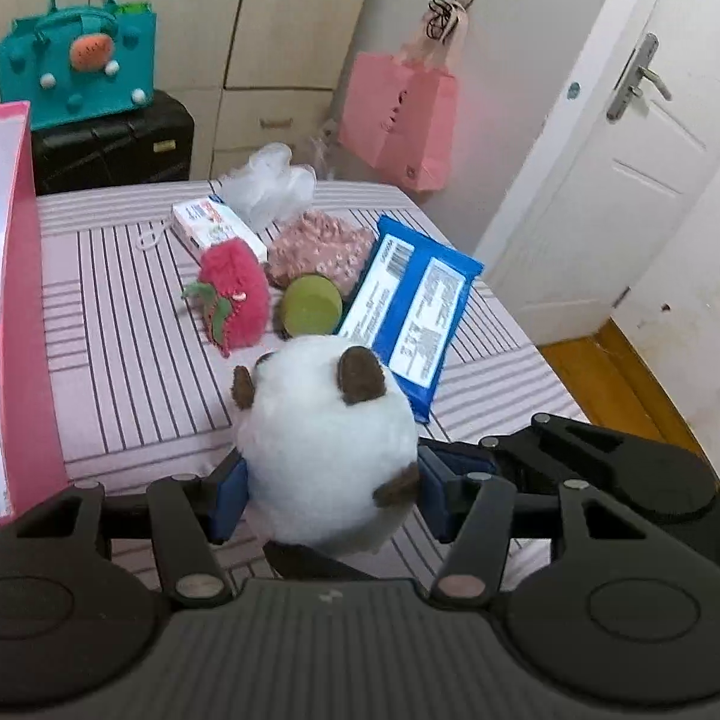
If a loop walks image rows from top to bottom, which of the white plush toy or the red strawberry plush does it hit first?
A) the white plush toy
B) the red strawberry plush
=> B)
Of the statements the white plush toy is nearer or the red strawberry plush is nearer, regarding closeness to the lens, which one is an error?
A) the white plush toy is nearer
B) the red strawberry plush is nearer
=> B)
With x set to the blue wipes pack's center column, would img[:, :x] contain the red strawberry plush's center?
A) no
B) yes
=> B)
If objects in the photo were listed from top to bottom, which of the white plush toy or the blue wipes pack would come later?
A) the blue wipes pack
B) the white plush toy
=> B)
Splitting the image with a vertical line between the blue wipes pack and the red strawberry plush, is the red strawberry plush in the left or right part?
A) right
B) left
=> B)
